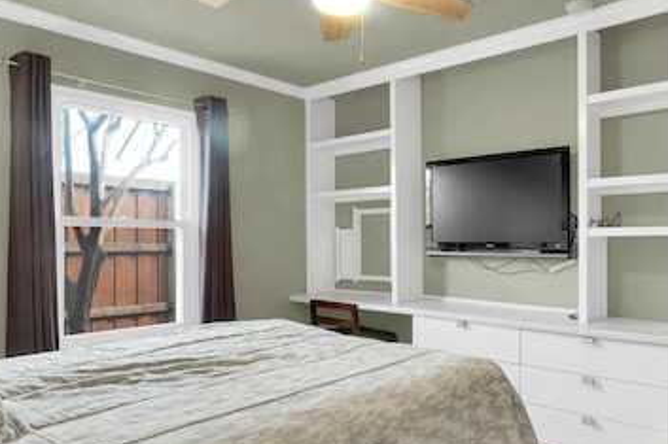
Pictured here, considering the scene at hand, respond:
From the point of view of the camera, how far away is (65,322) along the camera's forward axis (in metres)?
3.51

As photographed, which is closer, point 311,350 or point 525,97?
point 311,350

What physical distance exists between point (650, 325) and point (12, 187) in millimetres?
3554

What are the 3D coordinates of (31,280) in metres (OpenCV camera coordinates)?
(-1.61, 0.32, 3.15)

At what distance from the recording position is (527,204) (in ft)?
10.6

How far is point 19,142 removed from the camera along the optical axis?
318cm

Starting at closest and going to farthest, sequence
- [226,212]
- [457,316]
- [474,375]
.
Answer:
[474,375] < [457,316] < [226,212]

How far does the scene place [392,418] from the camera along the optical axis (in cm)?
149

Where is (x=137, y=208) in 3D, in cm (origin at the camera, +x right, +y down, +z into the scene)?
(-129, -8, 382)

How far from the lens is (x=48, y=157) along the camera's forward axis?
3245mm

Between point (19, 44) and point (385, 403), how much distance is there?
2.98 metres

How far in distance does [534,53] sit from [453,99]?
0.67 meters

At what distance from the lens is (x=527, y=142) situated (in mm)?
3393

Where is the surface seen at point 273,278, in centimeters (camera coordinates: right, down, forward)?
(-45, 46, 436)

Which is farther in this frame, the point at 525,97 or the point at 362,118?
the point at 362,118

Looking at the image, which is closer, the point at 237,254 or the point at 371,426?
the point at 371,426

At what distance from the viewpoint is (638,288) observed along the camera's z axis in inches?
114

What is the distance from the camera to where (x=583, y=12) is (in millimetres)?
2790

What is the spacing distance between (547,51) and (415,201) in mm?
1380

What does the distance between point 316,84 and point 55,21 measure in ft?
6.01

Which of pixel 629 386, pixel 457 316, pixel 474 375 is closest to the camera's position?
pixel 474 375

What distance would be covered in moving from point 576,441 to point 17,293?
3104 mm

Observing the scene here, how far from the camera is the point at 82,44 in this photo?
350cm
